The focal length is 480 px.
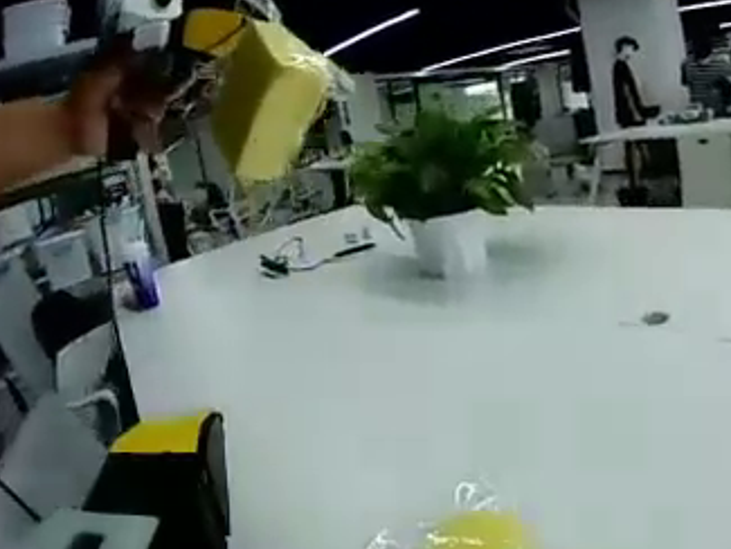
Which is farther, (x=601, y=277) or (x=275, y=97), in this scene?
(x=601, y=277)

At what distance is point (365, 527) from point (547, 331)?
377 millimetres

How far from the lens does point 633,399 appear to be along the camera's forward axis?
40.9 cm

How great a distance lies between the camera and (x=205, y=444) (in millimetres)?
101

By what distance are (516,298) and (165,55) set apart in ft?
2.036

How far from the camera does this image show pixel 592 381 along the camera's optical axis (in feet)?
1.533

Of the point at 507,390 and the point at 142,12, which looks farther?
the point at 507,390

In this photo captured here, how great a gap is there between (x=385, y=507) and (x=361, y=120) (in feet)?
18.576

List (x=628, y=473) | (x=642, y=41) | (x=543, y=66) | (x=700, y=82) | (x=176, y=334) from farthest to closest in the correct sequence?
(x=543, y=66) → (x=642, y=41) → (x=700, y=82) → (x=176, y=334) → (x=628, y=473)

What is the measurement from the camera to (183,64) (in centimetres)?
33.8

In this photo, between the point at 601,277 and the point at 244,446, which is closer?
the point at 244,446

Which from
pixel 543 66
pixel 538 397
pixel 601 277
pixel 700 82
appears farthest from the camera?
pixel 543 66

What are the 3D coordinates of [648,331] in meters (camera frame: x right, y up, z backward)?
(0.347, -0.082, -0.516)

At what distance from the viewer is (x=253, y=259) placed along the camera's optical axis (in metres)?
1.570

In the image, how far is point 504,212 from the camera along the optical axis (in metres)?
0.835

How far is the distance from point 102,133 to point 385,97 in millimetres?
5721

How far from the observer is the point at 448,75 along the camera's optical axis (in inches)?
216.31

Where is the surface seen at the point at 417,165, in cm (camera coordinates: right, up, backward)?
(9.1, 19.6, -83.7)

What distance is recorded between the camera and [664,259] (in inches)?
27.84

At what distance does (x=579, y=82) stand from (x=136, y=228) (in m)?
5.059

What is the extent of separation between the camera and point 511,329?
2.115 ft

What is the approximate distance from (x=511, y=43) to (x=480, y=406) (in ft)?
18.336

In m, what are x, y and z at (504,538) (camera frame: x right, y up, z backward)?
(0.077, -0.176, -0.267)
